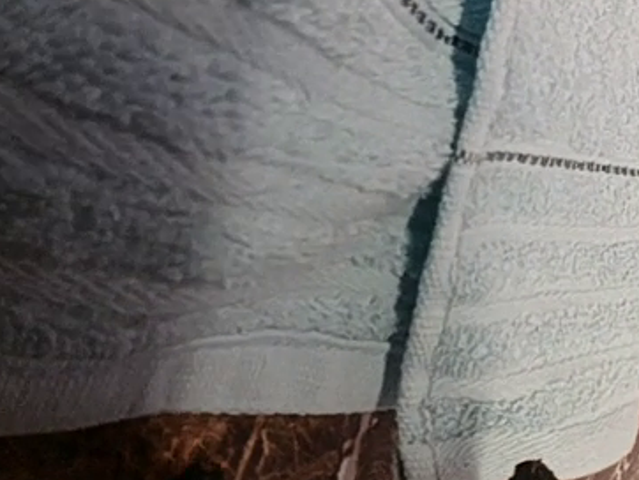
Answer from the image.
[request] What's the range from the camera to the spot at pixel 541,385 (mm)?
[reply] 122 millimetres
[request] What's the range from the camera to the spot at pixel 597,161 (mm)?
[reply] 120 millimetres
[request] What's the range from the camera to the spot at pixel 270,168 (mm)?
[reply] 72 millimetres
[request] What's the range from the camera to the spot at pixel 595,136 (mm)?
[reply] 118 millimetres
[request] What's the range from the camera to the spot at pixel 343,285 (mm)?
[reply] 96 millimetres
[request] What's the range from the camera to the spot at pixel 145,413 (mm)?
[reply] 81 millimetres
